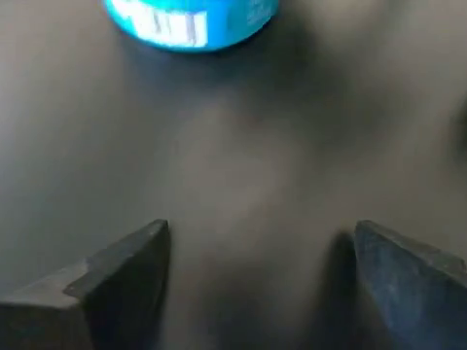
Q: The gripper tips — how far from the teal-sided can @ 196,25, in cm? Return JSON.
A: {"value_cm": 8.0}
